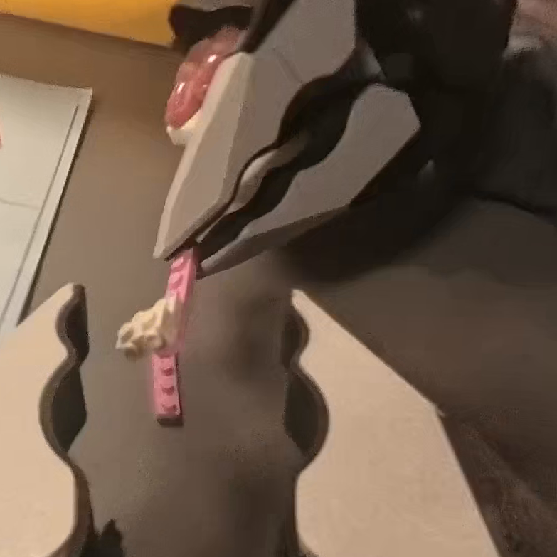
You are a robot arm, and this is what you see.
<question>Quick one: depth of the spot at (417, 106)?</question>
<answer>Its depth is about 219mm.</answer>
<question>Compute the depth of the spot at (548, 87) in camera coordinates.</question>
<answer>Estimated at 325mm.</answer>
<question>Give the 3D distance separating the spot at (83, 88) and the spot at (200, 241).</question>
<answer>Straight line: 175mm.</answer>
